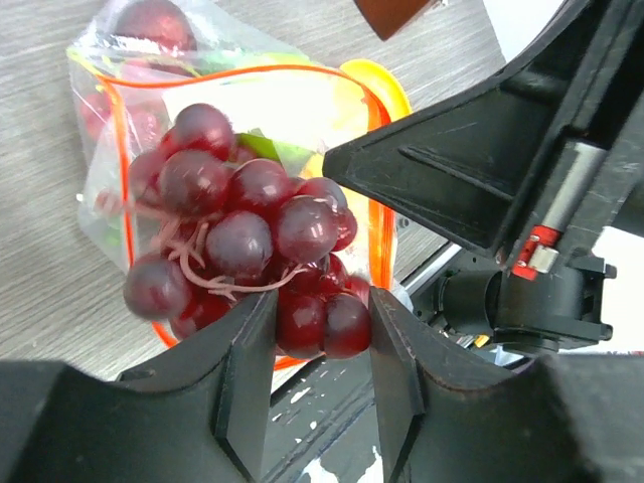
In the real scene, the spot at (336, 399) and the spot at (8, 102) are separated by 12.4 inches, point to point.
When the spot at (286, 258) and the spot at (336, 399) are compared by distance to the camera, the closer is the spot at (286, 258).
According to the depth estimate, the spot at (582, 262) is 12.6 inches from the camera.
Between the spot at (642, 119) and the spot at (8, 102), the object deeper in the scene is the spot at (8, 102).
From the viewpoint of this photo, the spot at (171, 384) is 2.6 inches away.
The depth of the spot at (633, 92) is 5.0 inches.
